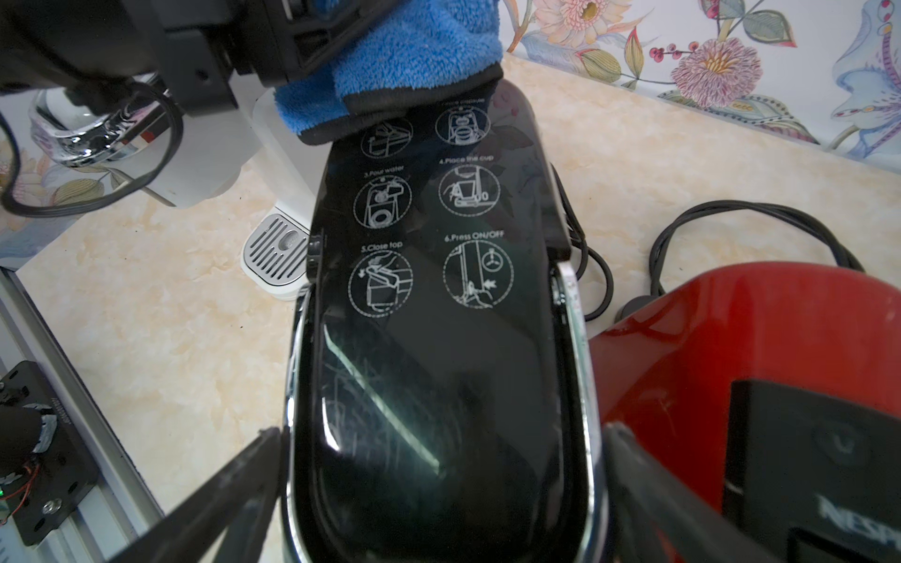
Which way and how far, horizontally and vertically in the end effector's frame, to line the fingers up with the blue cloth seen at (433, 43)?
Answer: Left: 0.004 m and up: 0.107 m
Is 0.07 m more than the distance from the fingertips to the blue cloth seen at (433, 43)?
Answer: No
